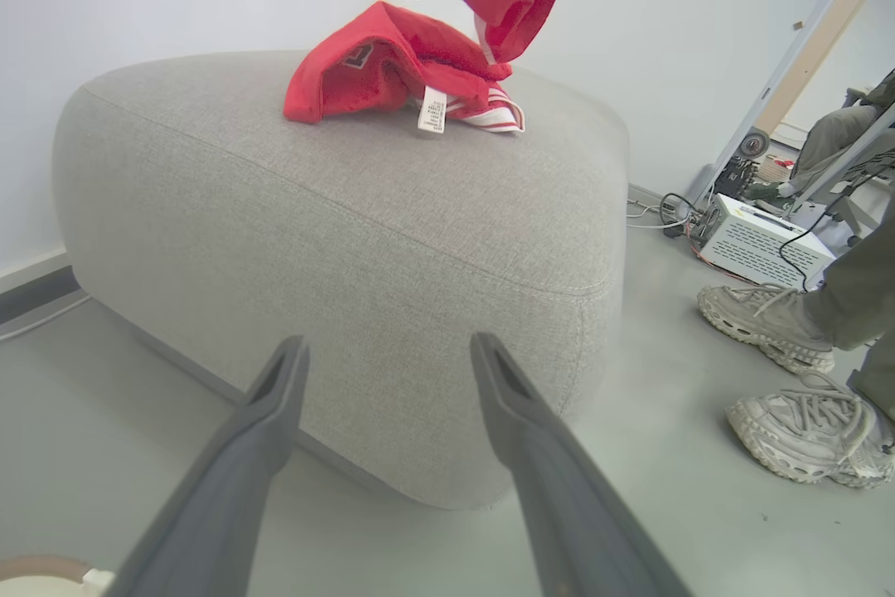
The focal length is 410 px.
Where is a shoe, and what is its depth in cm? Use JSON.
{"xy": [759, 316], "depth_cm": 89.6}
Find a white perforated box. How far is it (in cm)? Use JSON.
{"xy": [745, 233], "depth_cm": 114.2}
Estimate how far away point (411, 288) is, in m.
0.28
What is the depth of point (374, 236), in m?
0.28
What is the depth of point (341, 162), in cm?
30.9
